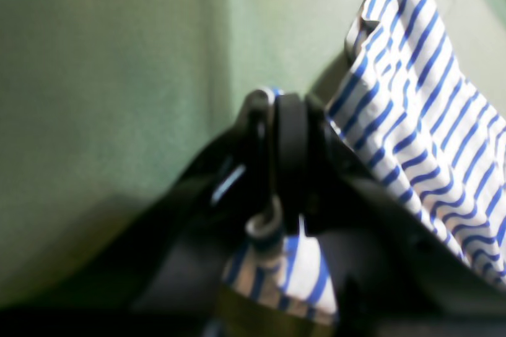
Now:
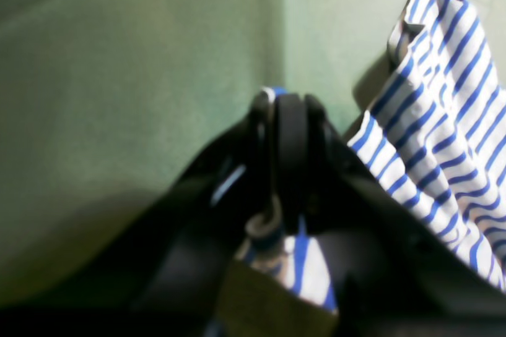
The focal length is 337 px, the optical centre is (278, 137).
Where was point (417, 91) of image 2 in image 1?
[372, 91]
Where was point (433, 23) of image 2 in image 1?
[393, 19]
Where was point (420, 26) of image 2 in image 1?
[377, 22]
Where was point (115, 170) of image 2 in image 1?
[35, 193]
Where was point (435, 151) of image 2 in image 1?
[395, 150]
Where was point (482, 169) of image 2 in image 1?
[446, 165]
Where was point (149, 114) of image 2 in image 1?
[75, 130]
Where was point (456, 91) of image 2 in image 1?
[419, 87]
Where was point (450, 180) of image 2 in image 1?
[412, 180]
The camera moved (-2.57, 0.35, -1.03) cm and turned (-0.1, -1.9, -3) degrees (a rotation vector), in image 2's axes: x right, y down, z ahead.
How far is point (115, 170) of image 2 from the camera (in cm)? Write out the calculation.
In image 1: (35, 193)
Lens distortion: small
Without the rotation = (35, 193) rotated by (0.1, 1.9, 3) degrees = (49, 179)
Shift in x = 49 − 115 = -66 px
Pixels from centre = 49 − 278 = -229 px
Depth = (focal length × move right − pixels from centre × move ahead) ÷ shift = (337 × (-2.57) − (-229) × (-1.03)) ÷ (-66) = (-866.09 − 235.87) ÷ (-66) = -1101.96 ÷ (-66) = 16.7 cm
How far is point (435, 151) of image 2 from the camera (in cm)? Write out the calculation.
In image 1: (395, 150)
Lens distortion: small
Without the rotation = (395, 150) rotated by (0.1, 1.9, 3) degrees = (407, 156)
Shift in x = 407 − 435 = -28 px
Pixels from centre = 407 − 278 = 129 px
Depth = (focal length × move right − pixels from centre × move ahead) ÷ shift = (337 × (-2.57) − 129 × (-1.03)) ÷ (-28) = (-866.09 − (-132.87)) ÷ (-28) = -733.22 ÷ (-28) = 26.2 cm
